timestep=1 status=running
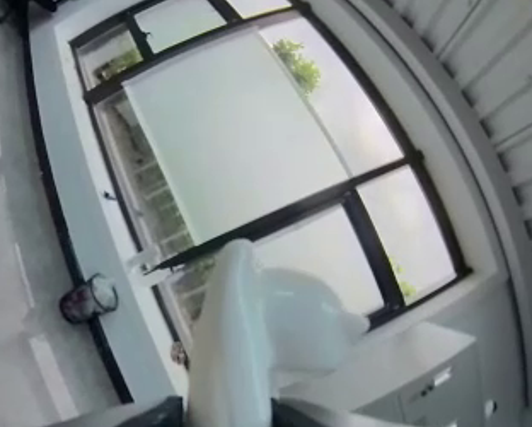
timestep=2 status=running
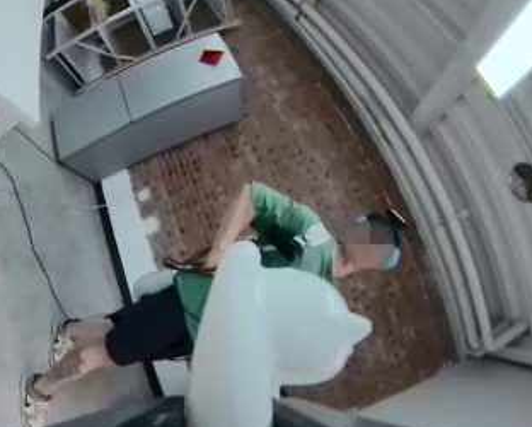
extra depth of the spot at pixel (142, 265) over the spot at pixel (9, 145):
0.78 m
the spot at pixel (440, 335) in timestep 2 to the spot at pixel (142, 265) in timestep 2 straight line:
2.47 m
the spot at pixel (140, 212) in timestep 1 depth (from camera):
1.75 m
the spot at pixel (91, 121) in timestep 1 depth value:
1.78 m
